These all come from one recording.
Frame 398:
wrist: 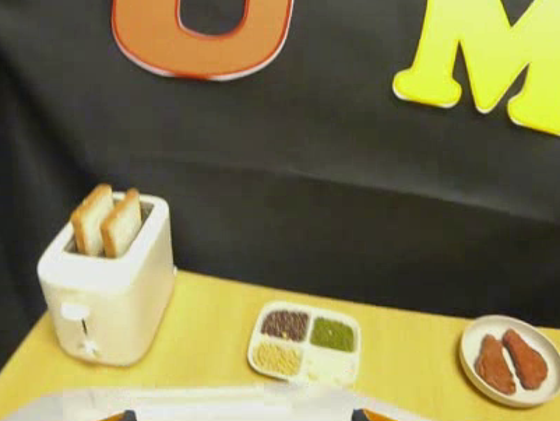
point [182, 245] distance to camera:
73.1 cm
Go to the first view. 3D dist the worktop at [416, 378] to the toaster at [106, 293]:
42.0 cm
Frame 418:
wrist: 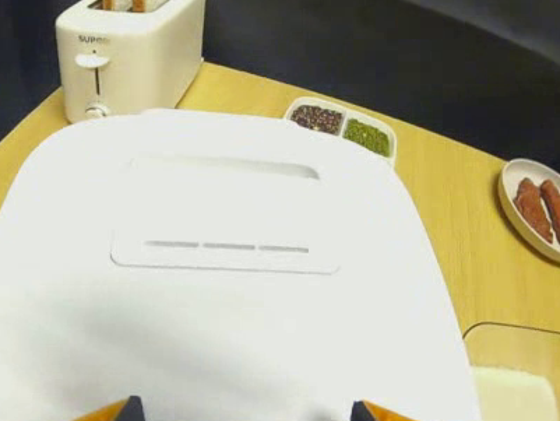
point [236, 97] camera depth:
58.4 cm
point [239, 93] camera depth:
59.2 cm
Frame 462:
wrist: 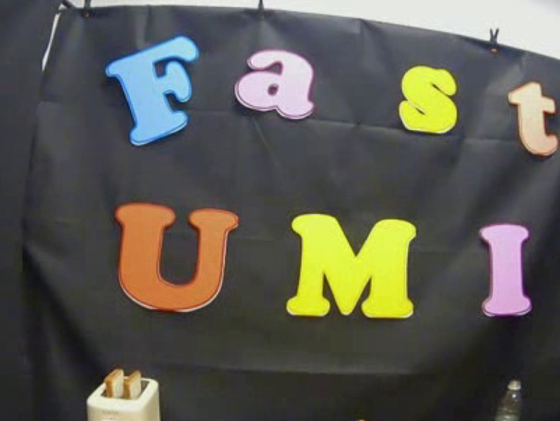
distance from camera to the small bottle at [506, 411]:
78.2 cm
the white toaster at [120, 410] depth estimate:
70.4 cm
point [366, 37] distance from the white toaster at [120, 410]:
128.1 cm
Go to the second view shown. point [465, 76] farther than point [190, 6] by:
18.8 cm
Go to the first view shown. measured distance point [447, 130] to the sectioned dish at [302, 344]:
41.5 cm
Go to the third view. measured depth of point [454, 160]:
117.7 cm
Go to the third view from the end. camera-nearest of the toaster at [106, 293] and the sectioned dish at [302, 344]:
the toaster
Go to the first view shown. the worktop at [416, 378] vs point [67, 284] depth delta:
12.1 cm
